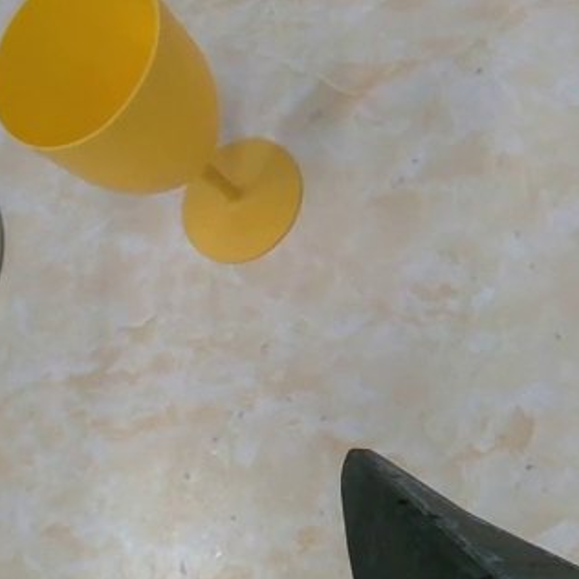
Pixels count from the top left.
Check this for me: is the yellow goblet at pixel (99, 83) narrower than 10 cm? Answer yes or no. yes
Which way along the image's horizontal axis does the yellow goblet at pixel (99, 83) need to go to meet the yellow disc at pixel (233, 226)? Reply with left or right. right
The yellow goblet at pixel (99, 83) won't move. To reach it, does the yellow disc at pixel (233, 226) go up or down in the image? up
